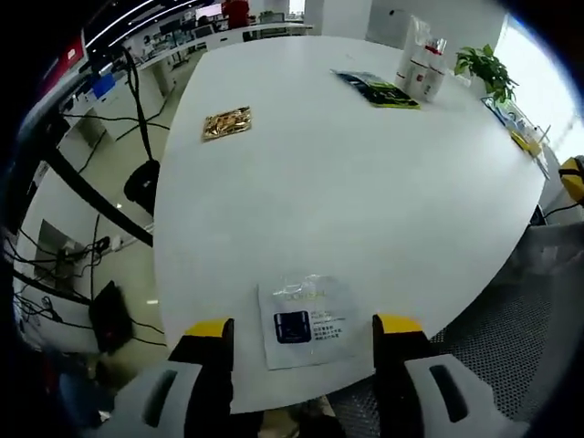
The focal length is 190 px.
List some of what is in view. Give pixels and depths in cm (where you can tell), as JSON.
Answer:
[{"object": "green-black packet", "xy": [375, 89], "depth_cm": 25.5}, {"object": "gold packet", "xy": [225, 122], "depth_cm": 20.3}, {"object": "clear sachet", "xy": [307, 321]}, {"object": "potted plant", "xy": [485, 67]}, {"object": "floor", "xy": [135, 276]}, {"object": "white table", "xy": [366, 202], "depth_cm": 15.5}]

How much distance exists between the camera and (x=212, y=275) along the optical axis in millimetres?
126

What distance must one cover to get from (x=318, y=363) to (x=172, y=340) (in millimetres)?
107

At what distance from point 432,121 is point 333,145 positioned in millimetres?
218

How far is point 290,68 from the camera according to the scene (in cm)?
29.5

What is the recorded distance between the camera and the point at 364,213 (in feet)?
0.49

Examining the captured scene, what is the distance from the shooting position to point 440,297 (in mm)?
120

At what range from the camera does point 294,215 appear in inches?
5.81

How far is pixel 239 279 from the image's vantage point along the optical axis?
4.96 inches

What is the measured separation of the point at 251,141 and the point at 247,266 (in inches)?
5.22

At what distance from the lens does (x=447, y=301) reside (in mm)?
118

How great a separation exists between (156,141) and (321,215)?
2119mm

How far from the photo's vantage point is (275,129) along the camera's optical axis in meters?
0.19

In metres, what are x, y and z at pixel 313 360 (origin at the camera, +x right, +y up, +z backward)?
(0.008, -0.084, -0.104)

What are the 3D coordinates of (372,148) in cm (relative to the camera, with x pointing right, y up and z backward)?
(7.8, 8.9, -18.5)

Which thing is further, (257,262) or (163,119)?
(163,119)

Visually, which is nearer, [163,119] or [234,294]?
[234,294]

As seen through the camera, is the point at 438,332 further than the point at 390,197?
No
